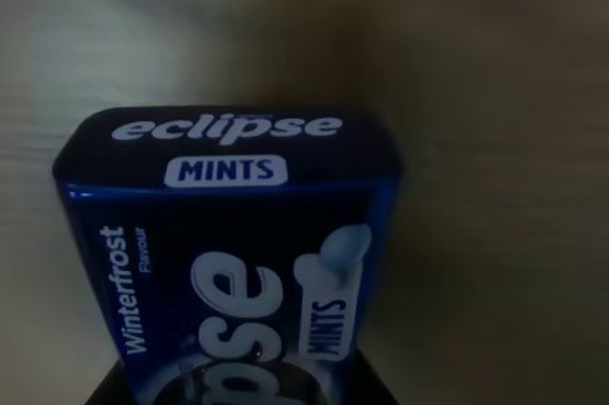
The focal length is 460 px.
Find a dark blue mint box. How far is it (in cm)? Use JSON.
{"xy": [226, 199], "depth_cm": 5.2}
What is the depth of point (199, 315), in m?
0.060
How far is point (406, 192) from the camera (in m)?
0.120
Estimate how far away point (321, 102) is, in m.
0.114
